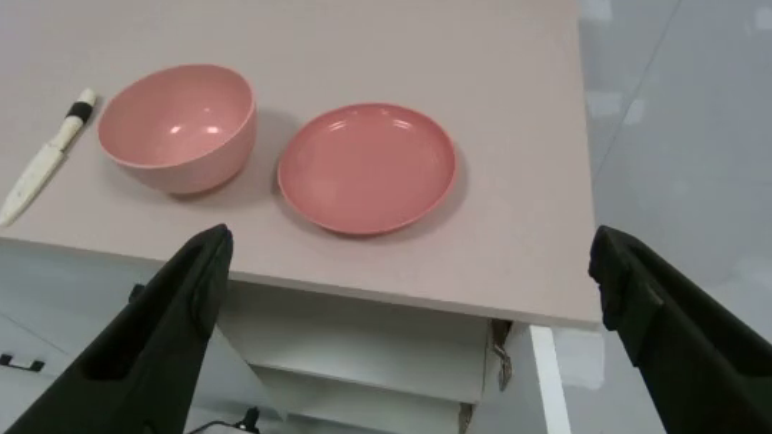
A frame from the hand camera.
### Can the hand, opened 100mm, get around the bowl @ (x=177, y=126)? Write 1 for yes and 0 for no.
0

